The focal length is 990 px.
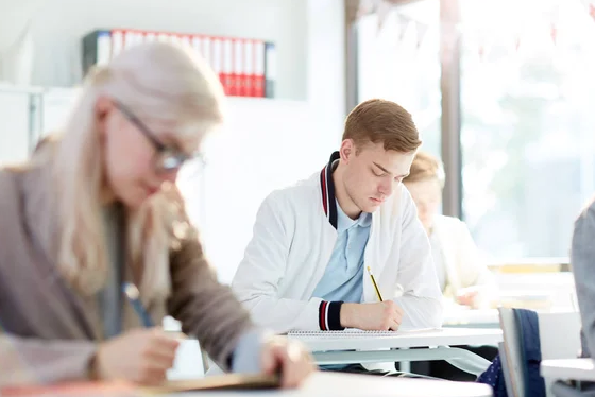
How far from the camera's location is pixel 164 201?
1618mm

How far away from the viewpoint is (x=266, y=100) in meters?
5.73

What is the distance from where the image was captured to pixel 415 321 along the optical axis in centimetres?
292

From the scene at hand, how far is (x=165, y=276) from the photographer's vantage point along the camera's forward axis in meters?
1.58

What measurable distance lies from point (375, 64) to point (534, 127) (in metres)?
1.40

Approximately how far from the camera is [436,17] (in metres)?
5.59

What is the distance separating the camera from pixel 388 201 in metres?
3.08

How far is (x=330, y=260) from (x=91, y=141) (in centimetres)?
163

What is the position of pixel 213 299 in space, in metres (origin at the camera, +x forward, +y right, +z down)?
(1.69, -0.14, 0.17)

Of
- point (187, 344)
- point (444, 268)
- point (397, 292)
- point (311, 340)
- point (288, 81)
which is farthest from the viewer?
point (288, 81)

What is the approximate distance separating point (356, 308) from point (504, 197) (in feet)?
14.1

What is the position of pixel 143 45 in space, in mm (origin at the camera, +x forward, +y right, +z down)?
(1493, -232, -232)

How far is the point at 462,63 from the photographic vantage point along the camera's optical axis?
5529 mm

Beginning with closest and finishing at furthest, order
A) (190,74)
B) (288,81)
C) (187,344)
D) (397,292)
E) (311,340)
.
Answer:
1. (190,74)
2. (311,340)
3. (397,292)
4. (187,344)
5. (288,81)

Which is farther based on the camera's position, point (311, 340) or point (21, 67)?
point (21, 67)

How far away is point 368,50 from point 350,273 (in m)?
3.44

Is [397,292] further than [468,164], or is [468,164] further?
[468,164]

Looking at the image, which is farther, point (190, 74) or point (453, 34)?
point (453, 34)

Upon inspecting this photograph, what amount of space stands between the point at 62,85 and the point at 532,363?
374 cm

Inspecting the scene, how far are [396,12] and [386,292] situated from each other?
10.1 feet

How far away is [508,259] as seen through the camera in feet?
18.5

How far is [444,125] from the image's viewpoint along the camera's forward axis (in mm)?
5537

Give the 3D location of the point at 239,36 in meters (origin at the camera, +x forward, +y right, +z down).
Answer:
(5.94, -0.35, -0.98)
